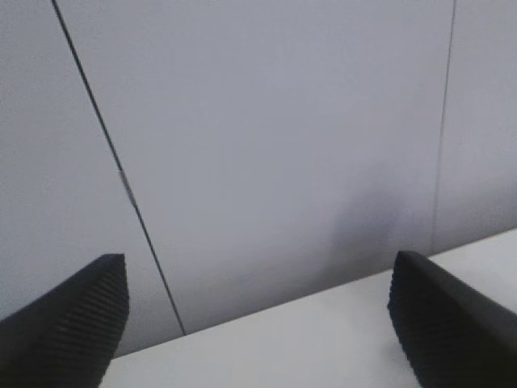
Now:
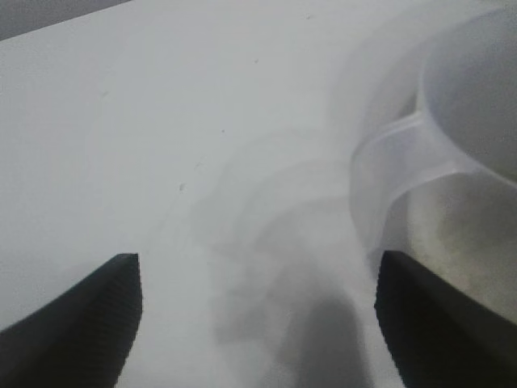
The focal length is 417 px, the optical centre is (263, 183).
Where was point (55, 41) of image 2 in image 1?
[120, 374]
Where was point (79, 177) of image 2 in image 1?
out of view
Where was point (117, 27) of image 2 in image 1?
[166, 367]
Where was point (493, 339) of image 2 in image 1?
on the gripper
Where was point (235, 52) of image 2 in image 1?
out of view
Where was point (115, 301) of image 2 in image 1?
on the gripper
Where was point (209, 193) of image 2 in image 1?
out of view
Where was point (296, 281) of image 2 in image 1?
out of view
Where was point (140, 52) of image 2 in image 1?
out of view
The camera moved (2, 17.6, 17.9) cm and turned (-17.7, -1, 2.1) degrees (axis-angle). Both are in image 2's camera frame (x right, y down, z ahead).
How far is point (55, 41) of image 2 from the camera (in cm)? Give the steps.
Match in image 1: (120, 374)
Lens distortion: small
With the camera's turn undone = (120, 374) rotated by (17.7, 1, -2.1) degrees = (144, 237)
Disparity in y = 237 - 41 = 196 px
Pixels from centre = 237 - 183 = 54 px
Depth = (focal length * move down - pixels from centre * move ahead) / disparity = (417 * 17.6 - 54 * 17.9) / 196 = (7339.2 - 966.6) / 196 = 6372.6 / 196 = 32.5 cm
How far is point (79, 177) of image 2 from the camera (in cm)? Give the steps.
Match in image 1: out of view, so can't triangulate
Depth by eye ~ 22.9 cm
